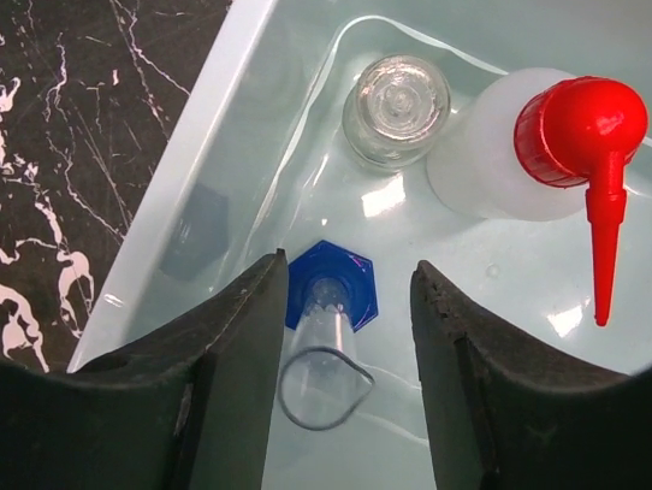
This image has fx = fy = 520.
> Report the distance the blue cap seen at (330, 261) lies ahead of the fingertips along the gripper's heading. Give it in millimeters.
Around 71 millimeters forward.
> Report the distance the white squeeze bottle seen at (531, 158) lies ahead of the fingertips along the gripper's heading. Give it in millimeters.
Around 38 millimeters forward.
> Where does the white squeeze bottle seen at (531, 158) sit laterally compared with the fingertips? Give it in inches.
I'd say 2.4 inches right.
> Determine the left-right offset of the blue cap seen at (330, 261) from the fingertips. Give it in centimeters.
1.0 centimeters left, more or less.
